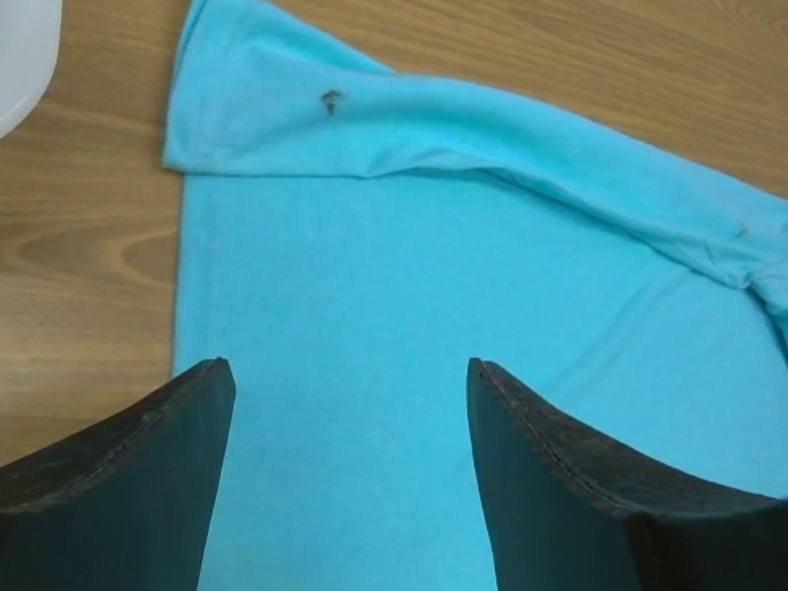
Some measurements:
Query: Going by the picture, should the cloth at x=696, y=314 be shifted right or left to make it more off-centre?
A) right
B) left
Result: A)
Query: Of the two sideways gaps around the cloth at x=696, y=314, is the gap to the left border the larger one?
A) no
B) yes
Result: B)
